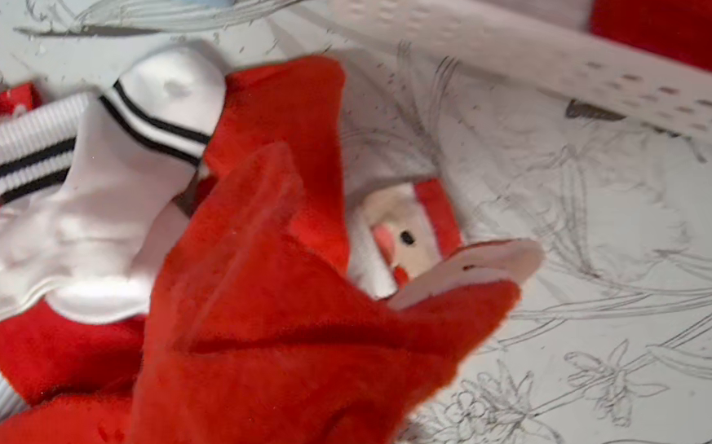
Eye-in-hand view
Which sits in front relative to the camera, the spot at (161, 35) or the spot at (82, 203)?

the spot at (82, 203)

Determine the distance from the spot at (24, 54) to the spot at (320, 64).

7.3 in

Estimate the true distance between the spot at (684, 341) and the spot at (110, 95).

12.7 in

